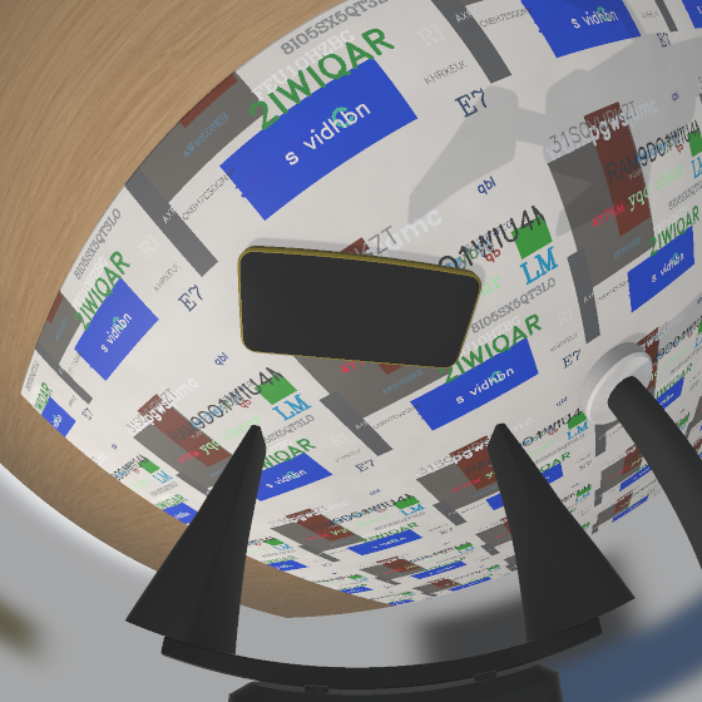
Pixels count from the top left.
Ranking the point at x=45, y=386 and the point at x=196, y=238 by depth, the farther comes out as the point at x=45, y=386.
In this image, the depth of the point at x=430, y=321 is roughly 20.1 cm.
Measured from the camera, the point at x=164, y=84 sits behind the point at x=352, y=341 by 42.4 cm.
